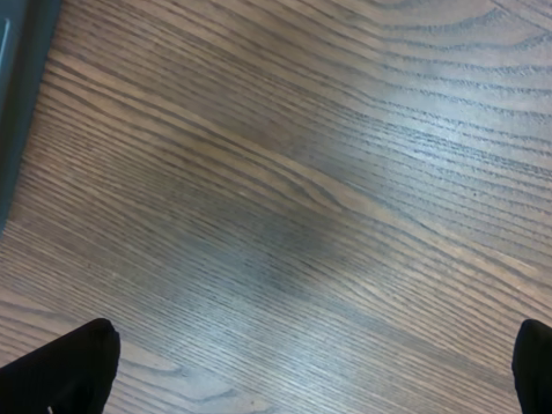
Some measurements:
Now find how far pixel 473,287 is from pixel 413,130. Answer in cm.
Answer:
Roughly 10.6 cm
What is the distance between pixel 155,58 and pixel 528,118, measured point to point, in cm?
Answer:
Roughly 21.7 cm
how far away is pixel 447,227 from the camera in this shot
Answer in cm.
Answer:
Roughly 22.0 cm
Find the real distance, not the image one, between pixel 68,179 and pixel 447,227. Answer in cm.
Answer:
Roughly 23.6 cm
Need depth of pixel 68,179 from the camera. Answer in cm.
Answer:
Roughly 24.6 cm
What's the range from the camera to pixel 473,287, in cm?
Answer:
Roughly 22.5 cm
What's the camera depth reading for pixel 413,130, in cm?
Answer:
Roughly 21.1 cm
